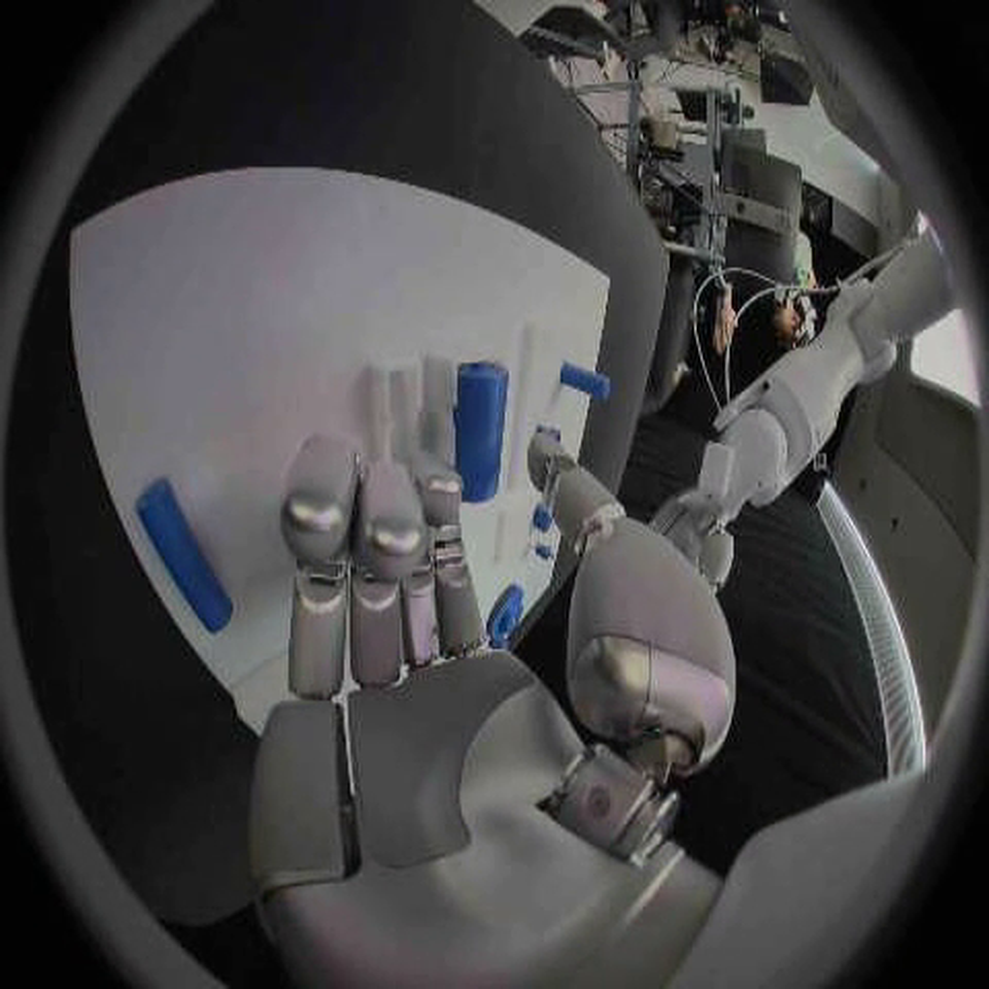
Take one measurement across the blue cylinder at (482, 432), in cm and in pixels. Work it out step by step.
True size ≈ 2.5 cm
Edge pixels: (456, 430), (504, 434)
Size in the image = √((504 − 456)² + (434 − 430)²) = 48 px
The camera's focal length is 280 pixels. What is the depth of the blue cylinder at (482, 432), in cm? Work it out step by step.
Depth = focal length × true size / size in the image = 280 × 2.5 / 48 = 14.6 cm
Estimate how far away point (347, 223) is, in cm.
8.0
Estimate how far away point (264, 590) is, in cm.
10.2
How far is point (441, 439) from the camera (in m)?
0.16
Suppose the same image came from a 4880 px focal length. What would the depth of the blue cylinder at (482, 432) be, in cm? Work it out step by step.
Depth = focal length × true size / size in the image = 4880 × 2.5 / 48 = 254.2 cm
